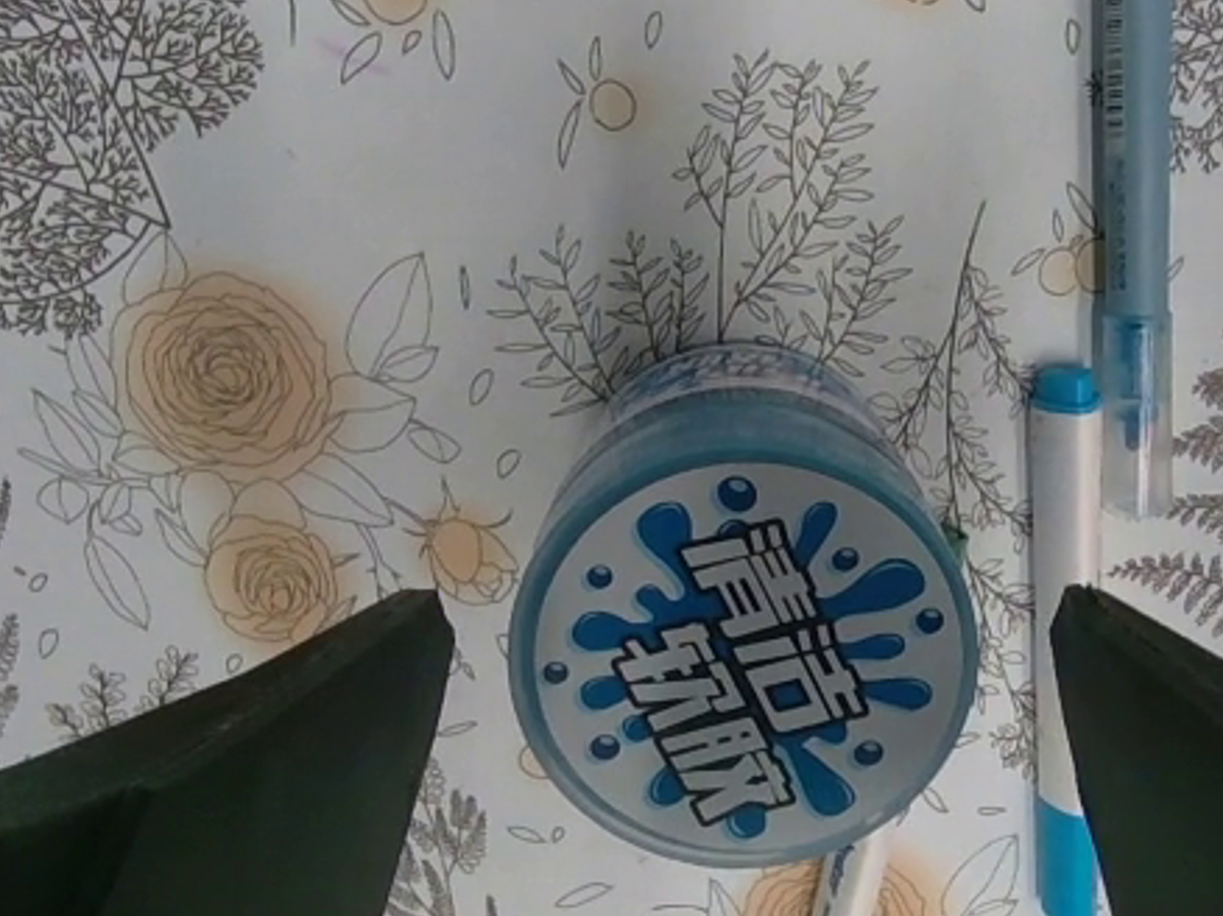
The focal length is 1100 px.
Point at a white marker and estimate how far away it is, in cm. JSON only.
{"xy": [853, 875], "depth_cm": 22.9}
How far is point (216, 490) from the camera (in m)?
0.211
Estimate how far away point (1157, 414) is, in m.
0.203
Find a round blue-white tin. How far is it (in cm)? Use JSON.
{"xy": [746, 646], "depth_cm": 14.8}
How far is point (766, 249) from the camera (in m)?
0.202
